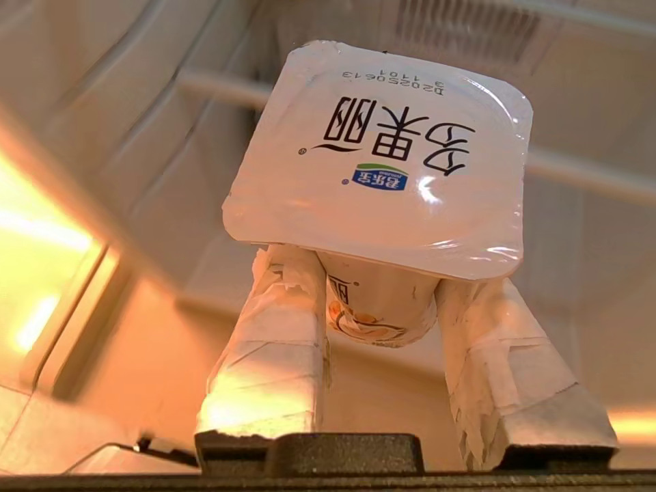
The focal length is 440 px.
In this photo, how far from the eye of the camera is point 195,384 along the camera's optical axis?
380mm

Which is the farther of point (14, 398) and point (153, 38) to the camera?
point (14, 398)

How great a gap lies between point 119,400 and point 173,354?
56 millimetres

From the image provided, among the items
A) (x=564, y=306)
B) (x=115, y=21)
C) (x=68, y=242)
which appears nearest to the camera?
(x=115, y=21)

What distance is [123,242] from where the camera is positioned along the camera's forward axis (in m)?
0.270

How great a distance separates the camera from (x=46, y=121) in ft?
0.617

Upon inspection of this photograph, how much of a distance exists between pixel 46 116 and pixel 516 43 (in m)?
0.295

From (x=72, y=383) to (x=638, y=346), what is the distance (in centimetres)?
42.3

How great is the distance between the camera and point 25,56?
6.66 inches

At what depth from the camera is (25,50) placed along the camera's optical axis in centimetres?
16.8

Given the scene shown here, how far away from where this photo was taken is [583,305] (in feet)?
1.113

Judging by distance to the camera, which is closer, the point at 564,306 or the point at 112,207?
the point at 112,207

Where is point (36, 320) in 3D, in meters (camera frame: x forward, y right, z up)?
(0.403, -0.259, -0.066)

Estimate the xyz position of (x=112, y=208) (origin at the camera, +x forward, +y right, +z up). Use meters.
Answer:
(0.246, -0.117, 0.021)

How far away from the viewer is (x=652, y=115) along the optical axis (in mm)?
304

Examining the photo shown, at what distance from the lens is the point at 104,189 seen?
0.774 feet

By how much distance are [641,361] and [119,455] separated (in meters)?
0.383

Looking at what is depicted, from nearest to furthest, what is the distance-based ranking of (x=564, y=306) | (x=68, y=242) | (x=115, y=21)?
(x=115, y=21) < (x=564, y=306) < (x=68, y=242)

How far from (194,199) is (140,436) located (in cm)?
20.2

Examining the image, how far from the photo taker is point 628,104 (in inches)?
12.77

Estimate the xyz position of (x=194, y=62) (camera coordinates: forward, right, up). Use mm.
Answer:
(257, -76, 105)

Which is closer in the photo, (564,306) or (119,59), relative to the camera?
(119,59)

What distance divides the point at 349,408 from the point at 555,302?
186mm
